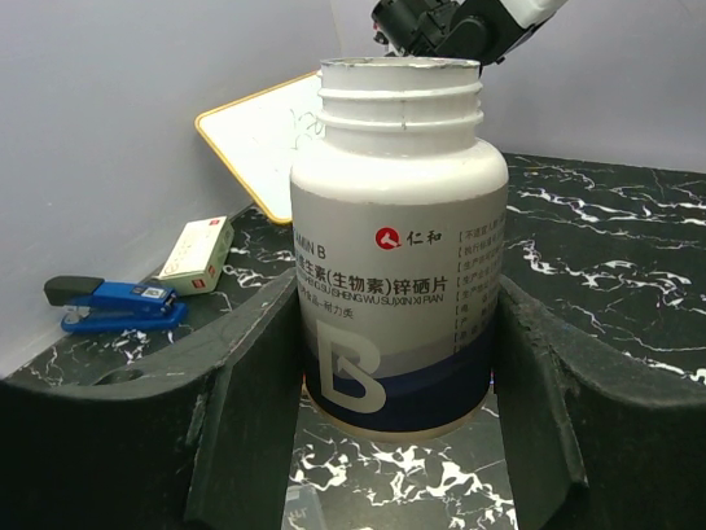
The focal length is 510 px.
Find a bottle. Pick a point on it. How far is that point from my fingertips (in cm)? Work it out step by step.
Where the fingertips would meet: at (398, 288), depth ≈ 14.9 cm
Bottle: at (398, 195), depth ≈ 9.7 cm
Forward = object depth − fingertip depth = 9.7 − 14.9 = -5.2 cm
Right of the fingertips ≈ 0.1 cm
Down from the fingertips ≈ -2.4 cm
Straight-line distance = √(forward² + right² + down²) = √((-5.2)² + 0.1² + (-2.4)²) = 5.7 cm
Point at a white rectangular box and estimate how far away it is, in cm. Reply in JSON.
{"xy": [191, 271], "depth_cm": 56.7}
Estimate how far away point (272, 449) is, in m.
0.108
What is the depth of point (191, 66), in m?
0.679
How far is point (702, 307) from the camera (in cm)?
44.5
